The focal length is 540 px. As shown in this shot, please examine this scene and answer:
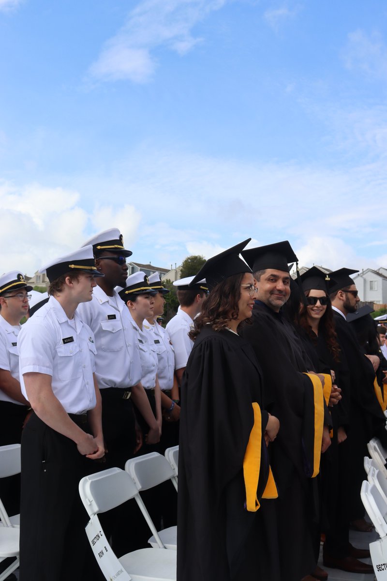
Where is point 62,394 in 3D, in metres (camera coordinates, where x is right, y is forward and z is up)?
(-0.77, 3.19, -0.61)

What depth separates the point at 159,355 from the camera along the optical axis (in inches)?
207

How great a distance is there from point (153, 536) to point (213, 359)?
4.28ft

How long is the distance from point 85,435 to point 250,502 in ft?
3.46

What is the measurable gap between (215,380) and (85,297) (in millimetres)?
1101

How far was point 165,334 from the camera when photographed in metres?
5.64

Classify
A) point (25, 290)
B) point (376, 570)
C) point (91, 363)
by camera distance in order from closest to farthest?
point (376, 570) < point (91, 363) < point (25, 290)

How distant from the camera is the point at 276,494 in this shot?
278 centimetres

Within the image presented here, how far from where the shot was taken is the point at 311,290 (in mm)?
4715

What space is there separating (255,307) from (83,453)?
55.2 inches

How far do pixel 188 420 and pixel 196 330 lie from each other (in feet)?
1.68

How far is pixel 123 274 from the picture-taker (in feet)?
13.4

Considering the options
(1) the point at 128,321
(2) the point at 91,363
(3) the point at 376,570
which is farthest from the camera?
(1) the point at 128,321

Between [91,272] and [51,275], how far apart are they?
24 cm

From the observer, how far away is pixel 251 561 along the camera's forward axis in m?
2.72

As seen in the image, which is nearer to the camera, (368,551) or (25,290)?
(368,551)

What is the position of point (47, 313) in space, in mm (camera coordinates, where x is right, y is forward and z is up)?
(-871, 3234, -134)

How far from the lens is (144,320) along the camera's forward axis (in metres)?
5.52

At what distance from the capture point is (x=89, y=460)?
3291mm

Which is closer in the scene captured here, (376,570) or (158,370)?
(376,570)

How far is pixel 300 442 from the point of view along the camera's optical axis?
10.0ft

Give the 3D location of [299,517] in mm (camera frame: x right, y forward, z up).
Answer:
(593, 3037, -1269)

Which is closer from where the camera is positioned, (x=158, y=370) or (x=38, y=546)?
(x=38, y=546)
